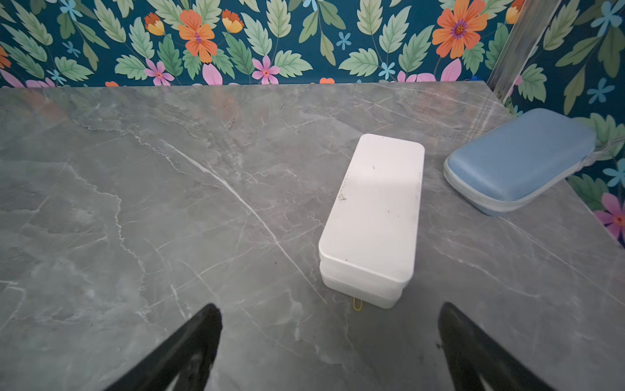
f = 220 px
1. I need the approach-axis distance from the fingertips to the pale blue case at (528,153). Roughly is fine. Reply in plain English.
Depth-wise, along the approach, the pale blue case at (528,153) lies in front of the fingers by 16 centimetres.
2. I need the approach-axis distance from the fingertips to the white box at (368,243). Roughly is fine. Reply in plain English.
Depth-wise, along the approach, the white box at (368,243) lies in front of the fingers by 6 centimetres.
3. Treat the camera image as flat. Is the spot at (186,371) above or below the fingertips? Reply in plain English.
The spot at (186,371) appears below the fingertips in the camera image.
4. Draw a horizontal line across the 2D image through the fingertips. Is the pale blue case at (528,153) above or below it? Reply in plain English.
The pale blue case at (528,153) appears above the fingertips in the 2D image.
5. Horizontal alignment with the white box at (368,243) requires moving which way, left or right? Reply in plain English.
The side of the gripper that the white box at (368,243) is on is the right.
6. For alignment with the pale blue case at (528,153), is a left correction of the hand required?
No.
